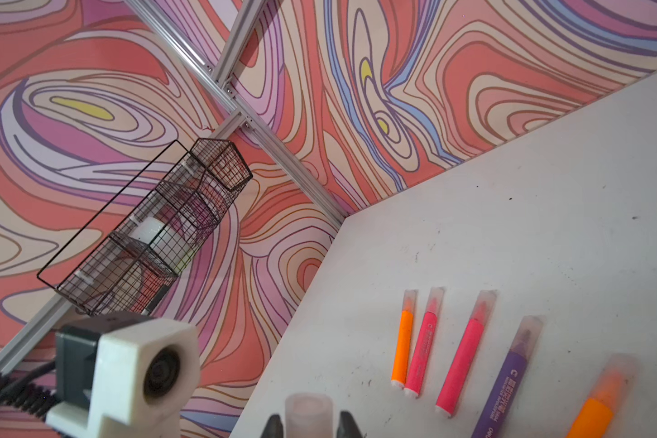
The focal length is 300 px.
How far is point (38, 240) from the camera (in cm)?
52.8
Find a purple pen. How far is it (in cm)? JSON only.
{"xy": [510, 374], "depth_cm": 26.7}
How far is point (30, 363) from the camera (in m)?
0.497
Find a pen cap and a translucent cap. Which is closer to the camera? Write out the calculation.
Pen cap: at (532, 321), depth ~ 28.7 cm
Translucent cap: at (435, 297), depth ~ 39.6 cm
Compare the depths: 28.7 < 39.6
Closer: pen cap
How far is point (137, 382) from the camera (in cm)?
10.8
